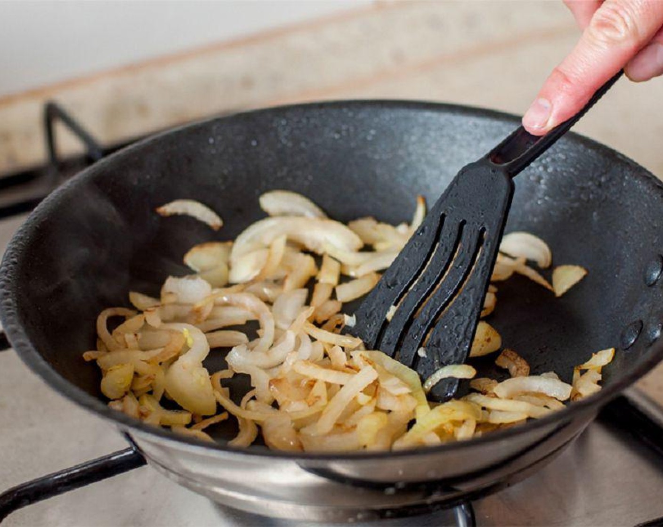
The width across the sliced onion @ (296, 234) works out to 1.3 cm.
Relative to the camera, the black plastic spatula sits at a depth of 55.9 cm.
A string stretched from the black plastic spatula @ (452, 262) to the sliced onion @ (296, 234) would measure 12.0 cm.
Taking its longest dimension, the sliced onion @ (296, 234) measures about 5.9 cm.
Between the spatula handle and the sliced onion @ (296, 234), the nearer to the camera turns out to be the spatula handle.
